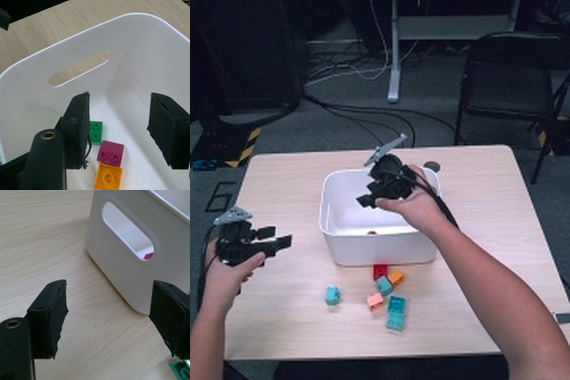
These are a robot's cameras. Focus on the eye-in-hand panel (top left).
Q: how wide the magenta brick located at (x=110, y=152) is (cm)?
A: Around 3.1cm, I'd say.
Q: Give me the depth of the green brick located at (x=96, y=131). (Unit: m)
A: The green brick located at (x=96, y=131) sits about 0.247m away.
